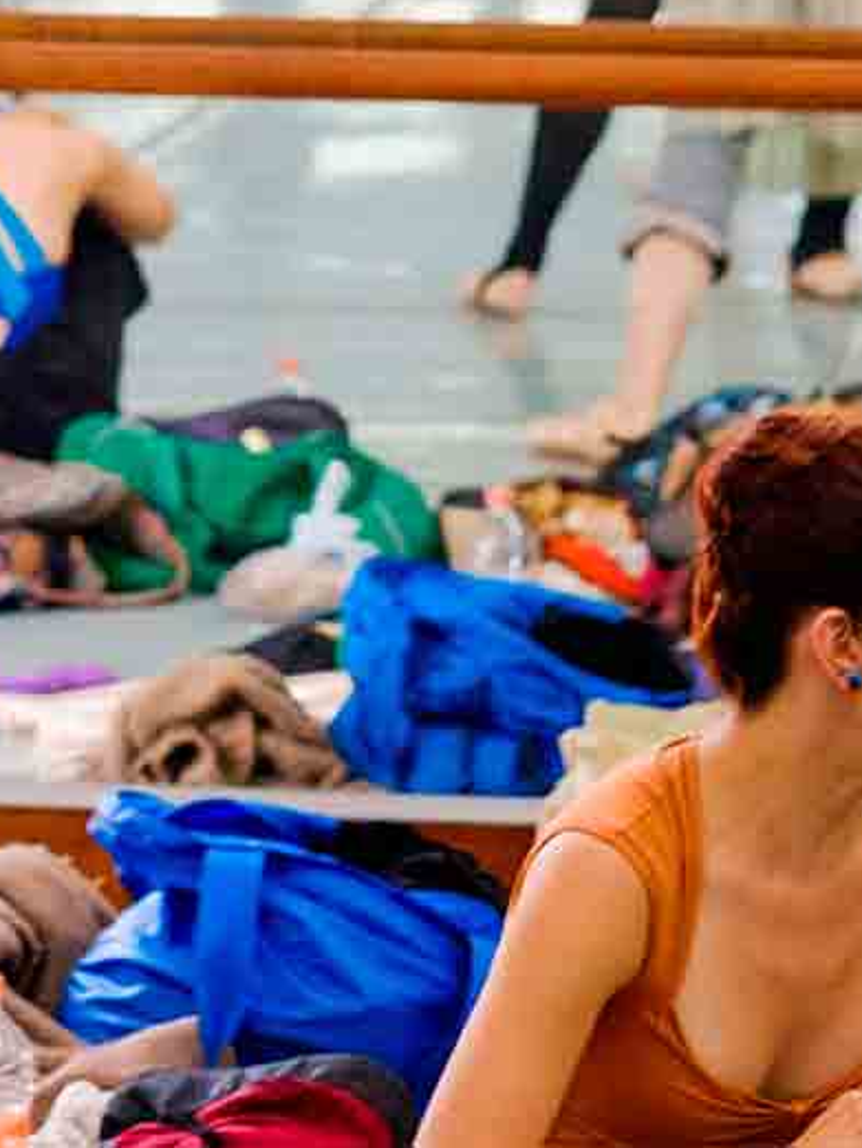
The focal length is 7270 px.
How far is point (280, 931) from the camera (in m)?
6.175
